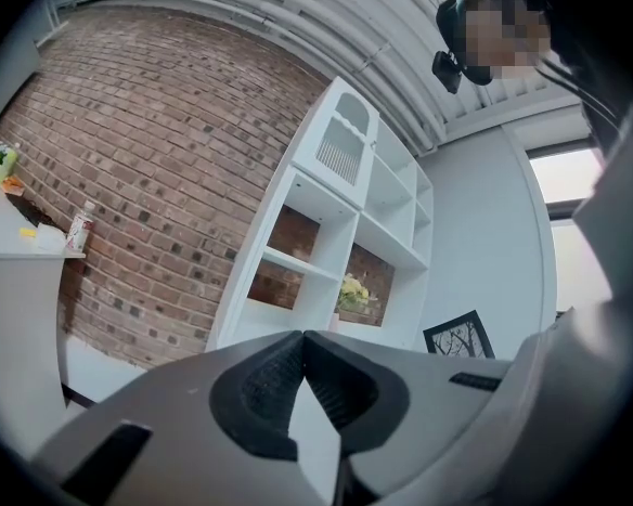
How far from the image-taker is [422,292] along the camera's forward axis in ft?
2.94

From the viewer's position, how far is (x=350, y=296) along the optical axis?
68.8 centimetres

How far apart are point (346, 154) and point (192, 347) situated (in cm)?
96.0

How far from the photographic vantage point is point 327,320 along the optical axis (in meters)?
0.48

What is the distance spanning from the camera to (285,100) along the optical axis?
0.73 m

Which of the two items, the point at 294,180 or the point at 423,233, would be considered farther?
the point at 423,233

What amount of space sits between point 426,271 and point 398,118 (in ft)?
4.43

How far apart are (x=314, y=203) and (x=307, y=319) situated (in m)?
0.42

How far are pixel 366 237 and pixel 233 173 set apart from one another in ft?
2.21

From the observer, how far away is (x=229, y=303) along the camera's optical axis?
0.34m

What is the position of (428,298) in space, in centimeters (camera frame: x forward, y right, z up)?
(113.7, 87.8, -35.9)

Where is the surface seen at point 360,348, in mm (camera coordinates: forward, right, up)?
(78, 23, -50)

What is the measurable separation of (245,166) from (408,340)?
1.27m

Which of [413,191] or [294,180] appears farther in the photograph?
[413,191]

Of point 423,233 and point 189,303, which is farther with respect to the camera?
point 423,233

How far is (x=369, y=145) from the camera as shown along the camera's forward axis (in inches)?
23.77

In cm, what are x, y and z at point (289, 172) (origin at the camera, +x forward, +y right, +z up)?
(42.1, -7.2, 22.4)

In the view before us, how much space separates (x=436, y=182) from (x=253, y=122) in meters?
1.68

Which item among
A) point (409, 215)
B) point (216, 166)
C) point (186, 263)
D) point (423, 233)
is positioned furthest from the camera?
point (423, 233)

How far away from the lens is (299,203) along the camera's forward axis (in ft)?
1.99

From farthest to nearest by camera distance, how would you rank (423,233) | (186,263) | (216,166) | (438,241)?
(438,241) → (423,233) → (216,166) → (186,263)

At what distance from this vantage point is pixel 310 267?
0.45 metres

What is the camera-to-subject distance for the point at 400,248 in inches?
30.32
